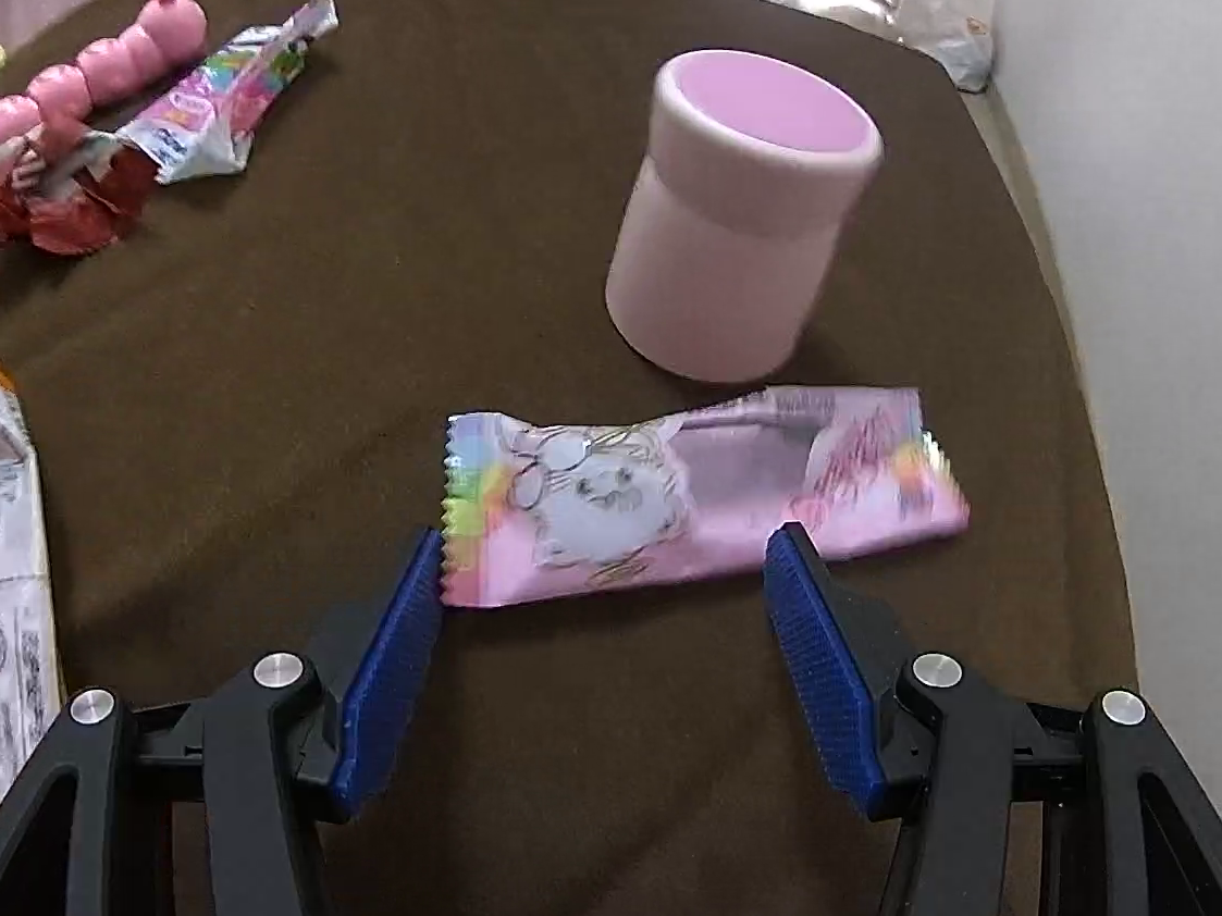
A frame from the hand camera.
From where the picture was taken, the pink wrapper near column 693, row 502 is about 124 mm away.
The width of the pink wrapper near column 693, row 502 is 33 mm.
